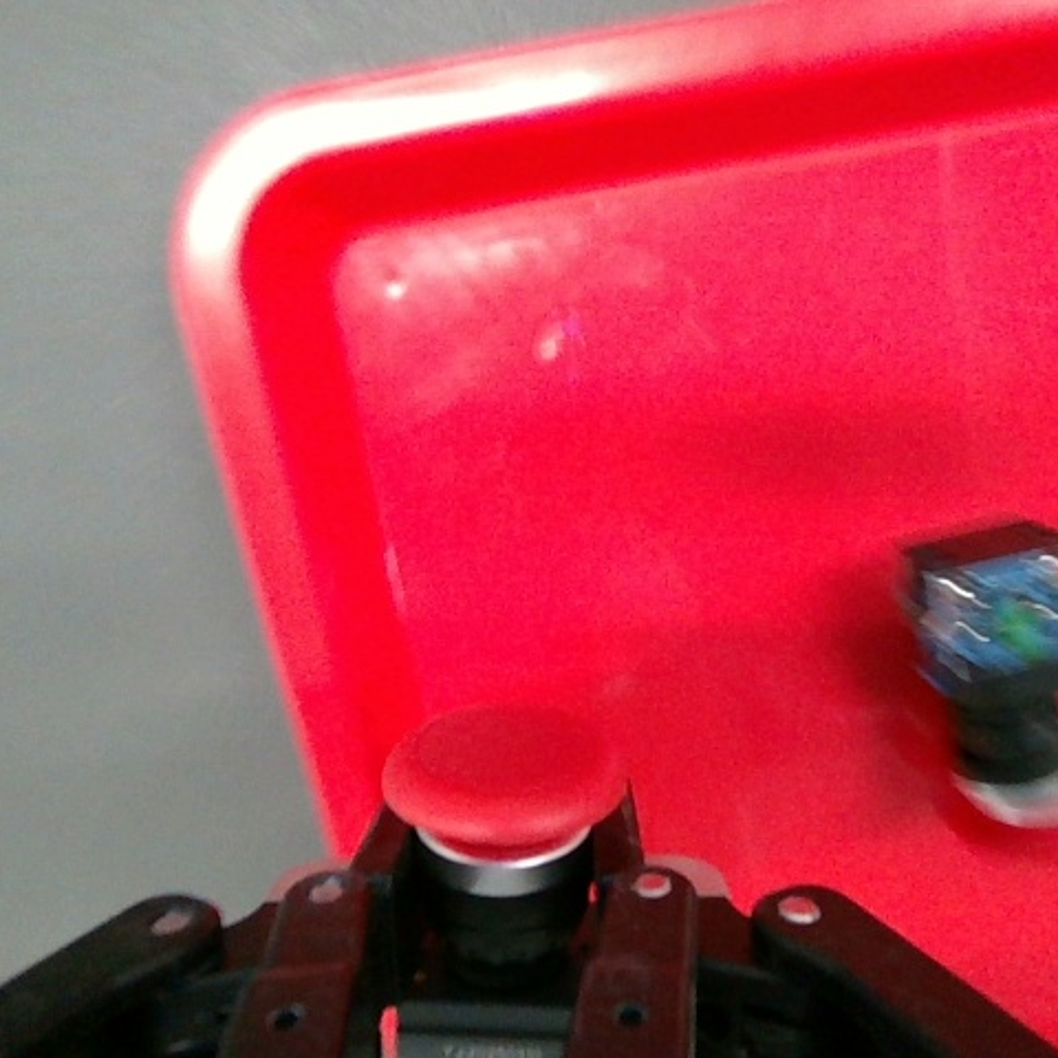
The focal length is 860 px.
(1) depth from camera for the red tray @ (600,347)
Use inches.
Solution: 8.1 inches.
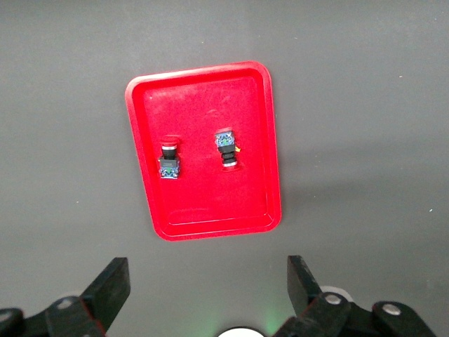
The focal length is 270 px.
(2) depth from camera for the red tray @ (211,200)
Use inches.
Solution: 22.7 inches.
